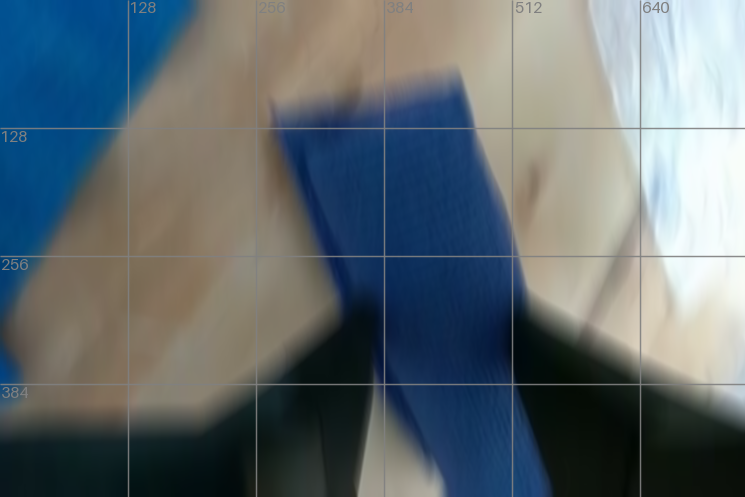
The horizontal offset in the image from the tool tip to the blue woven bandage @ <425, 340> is 0.004 meters left.
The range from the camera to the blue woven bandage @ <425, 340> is 0.106 meters.
